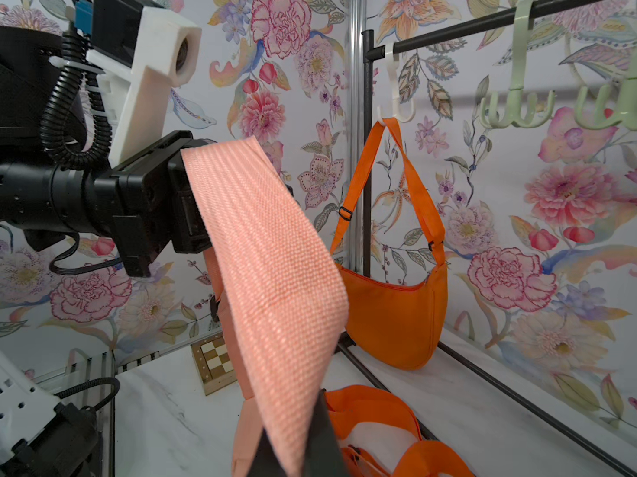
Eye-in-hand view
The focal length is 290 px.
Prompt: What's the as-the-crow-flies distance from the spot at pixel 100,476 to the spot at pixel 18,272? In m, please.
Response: 0.393m

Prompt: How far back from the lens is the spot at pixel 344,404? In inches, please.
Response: 20.3in

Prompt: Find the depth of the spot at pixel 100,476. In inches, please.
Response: 17.1in

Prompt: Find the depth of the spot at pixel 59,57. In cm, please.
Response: 16.2cm

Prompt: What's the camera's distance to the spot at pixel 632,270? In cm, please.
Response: 49.6cm

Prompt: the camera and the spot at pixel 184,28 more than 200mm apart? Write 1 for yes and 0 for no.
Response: 0

